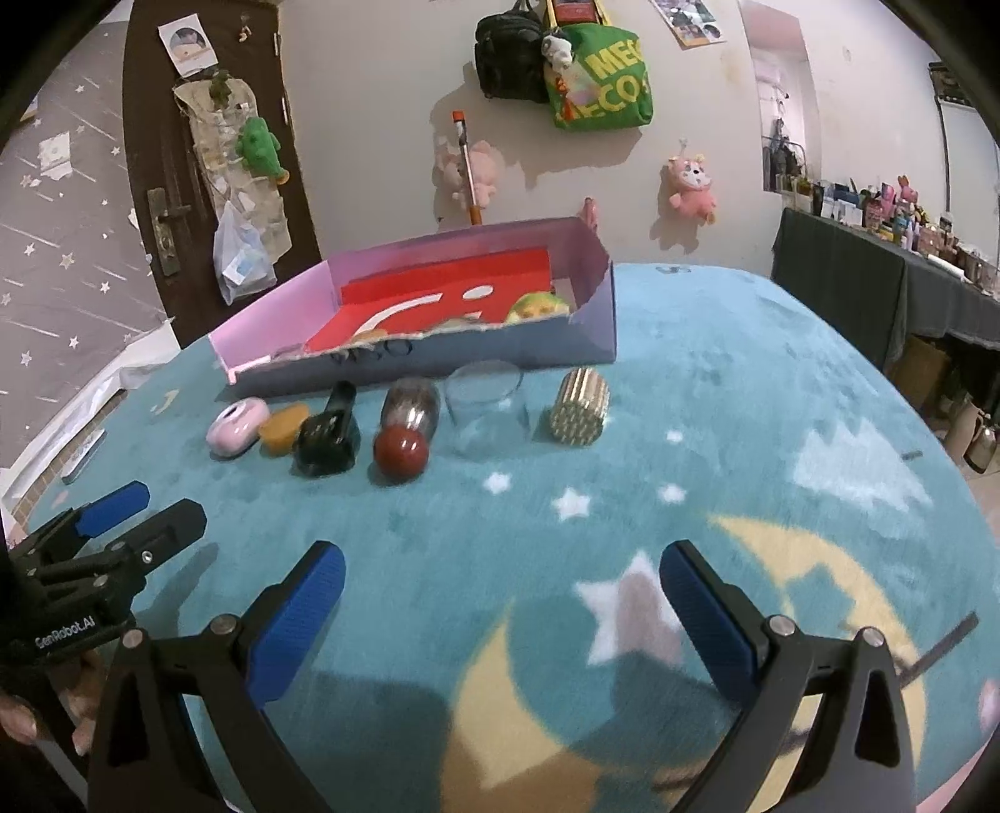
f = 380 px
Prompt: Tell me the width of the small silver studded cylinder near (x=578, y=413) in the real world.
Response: 24 mm.

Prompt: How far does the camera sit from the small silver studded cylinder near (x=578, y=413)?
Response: 170 mm.

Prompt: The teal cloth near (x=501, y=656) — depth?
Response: 106 mm.

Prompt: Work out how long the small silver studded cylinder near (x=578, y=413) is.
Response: 39 mm.

